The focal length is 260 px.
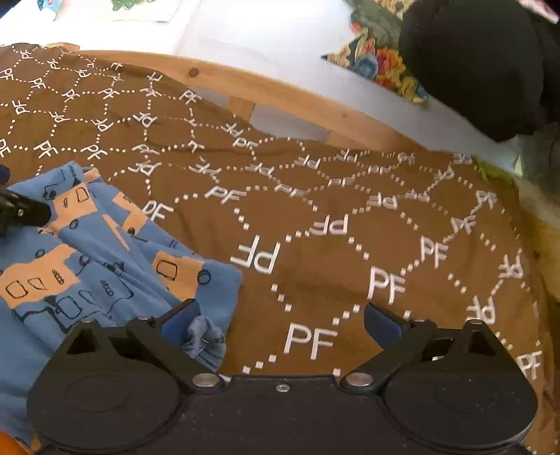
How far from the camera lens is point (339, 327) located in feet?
0.560

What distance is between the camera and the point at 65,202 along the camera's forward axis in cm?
14.3

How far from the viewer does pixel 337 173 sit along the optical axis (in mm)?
346

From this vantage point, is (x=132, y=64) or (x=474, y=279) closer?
(x=474, y=279)

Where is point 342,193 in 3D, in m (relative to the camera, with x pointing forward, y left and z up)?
(0.281, -0.065, 0.053)

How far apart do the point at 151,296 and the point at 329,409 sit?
0.401ft

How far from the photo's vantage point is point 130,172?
0.237m

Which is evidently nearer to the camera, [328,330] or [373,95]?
[328,330]

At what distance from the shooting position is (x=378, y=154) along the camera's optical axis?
40.8cm

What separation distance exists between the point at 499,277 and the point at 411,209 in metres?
0.123

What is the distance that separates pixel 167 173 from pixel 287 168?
0.528 ft

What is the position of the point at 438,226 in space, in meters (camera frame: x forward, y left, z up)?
(0.242, -0.164, 0.015)

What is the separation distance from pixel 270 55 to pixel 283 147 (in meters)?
0.244

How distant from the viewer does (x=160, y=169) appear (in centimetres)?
24.8

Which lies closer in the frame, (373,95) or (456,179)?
(456,179)

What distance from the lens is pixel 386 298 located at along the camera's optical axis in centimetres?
18.0

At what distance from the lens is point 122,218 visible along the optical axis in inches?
7.26

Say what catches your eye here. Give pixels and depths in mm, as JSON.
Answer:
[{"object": "blanket", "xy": [315, 195], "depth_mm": 274}]
